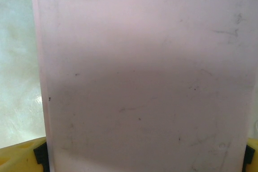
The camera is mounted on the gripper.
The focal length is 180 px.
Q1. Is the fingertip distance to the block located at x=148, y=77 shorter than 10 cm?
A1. yes

